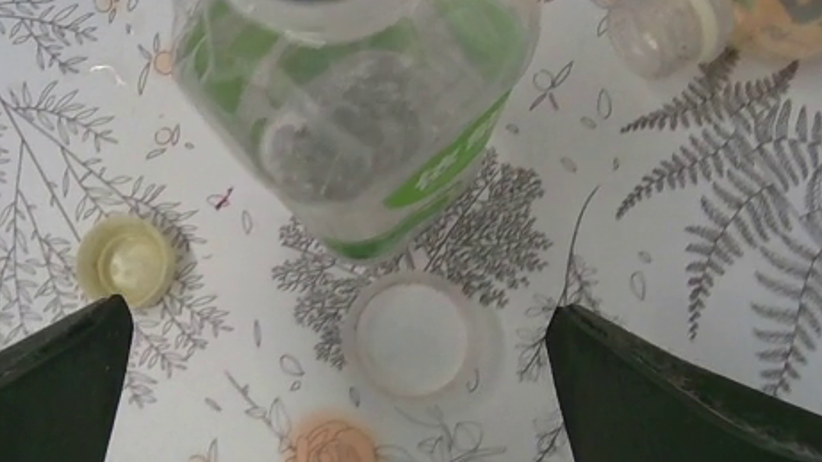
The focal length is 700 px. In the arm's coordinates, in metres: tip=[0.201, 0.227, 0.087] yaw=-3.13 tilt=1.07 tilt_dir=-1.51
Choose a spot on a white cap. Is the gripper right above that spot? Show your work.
White cap: at (411, 336)
Spot straight below the gripper: (360, 336)
Gap right in the image ≈ 0.016 m
Gap up in the image ≈ 0.000 m
Image right, in the arm's axes = (cos(yaw), sin(yaw)) = (cos(-3.13), sin(-3.13)) = (-1.000, -0.012)
Image up, in the arm's axes = (-sin(yaw), cos(yaw)) = (0.012, -1.000)
Move = gap right * image right + gap up * image up = 0.016 * (-1.000, -0.012) + 0.000 * (0.012, -1.000) = (-0.016, 0.000) m
Goal = tip + move = (0.201, 0.227) + (-0.016, 0.000) = (0.185, 0.227) m
Distance to move = sqrt((-0.016)^2 + 0.000^2) = 0.016 m
Lined up (within 0.02 m)? 0.016 < 0.02, so yes
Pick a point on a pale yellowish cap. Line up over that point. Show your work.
Pale yellowish cap: at (125, 257)
Spot straight below the gripper: (360, 336)
Gap right in the image ≈ -0.079 m
Gap up in the image ≈ 0.025 m
Image right, in the arm's axes = (cos(yaw), sin(yaw)) = (cos(-3.13), sin(-3.13)) = (-1.000, -0.012)
Image up, in the arm's axes = (-sin(yaw), cos(yaw)) = (0.012, -1.000)
Move = gap right * image right + gap up * image up = -0.079 * (-1.000, -0.012) + 0.025 * (0.012, -1.000) = (0.079, -0.024) m
Goal = tip + move = (0.201, 0.227) + (0.079, -0.024) = (0.280, 0.203) m
Distance to move = sqrt(0.079^2 + (-0.024)^2) = 0.083 m
Lined up before the move (within 0.02 m)? 0.083 >= 0.02, so no
